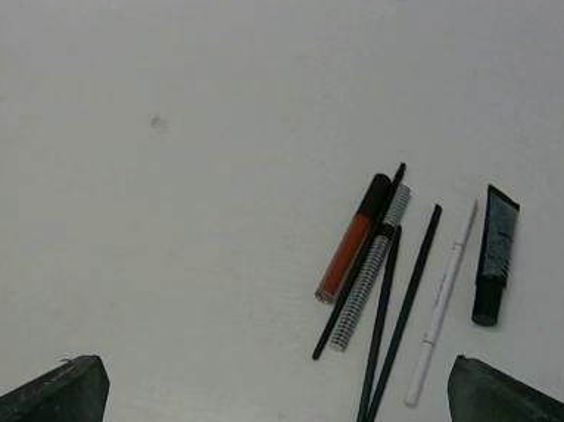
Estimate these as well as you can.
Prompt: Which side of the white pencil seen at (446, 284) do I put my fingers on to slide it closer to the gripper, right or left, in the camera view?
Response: right

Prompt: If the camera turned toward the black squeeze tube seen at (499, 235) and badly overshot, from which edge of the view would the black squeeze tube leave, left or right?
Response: left

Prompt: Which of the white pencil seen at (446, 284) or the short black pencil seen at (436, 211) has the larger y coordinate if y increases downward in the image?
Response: the white pencil

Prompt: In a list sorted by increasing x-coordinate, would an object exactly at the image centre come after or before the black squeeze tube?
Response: before

